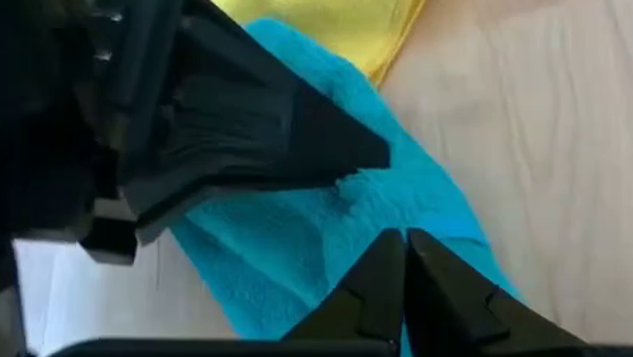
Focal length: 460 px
Input: distance camera the point at (x=37, y=352)
Output: It's roughly 249 mm from the lens.
Input: Is the point at (x=23, y=178) less than 200 mm away from where the picture was taken? (yes/no)
Output: yes
Input: Is the distance from the camera to the point at (x=568, y=297) smaller than the distance from the camera to the point at (x=530, y=54)? (yes/no)
Output: yes
Input: Camera distance of the point at (x=243, y=322)?
Output: It's about 179 mm away.
